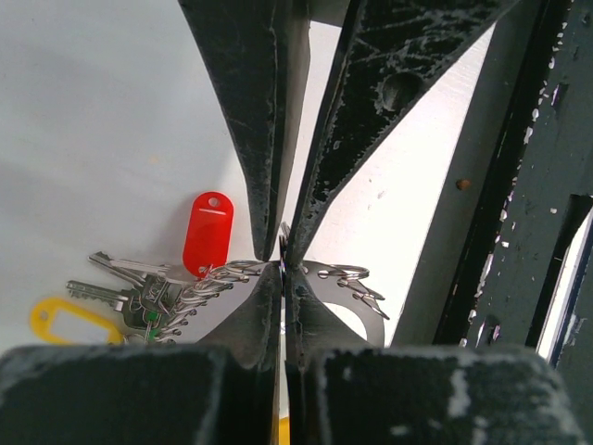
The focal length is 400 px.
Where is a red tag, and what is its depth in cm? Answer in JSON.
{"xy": [206, 250], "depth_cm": 21.2}
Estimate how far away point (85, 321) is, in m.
0.21
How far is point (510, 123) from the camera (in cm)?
25.6
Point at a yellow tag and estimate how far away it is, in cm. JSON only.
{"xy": [64, 324], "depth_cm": 21.0}
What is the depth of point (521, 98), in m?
0.26
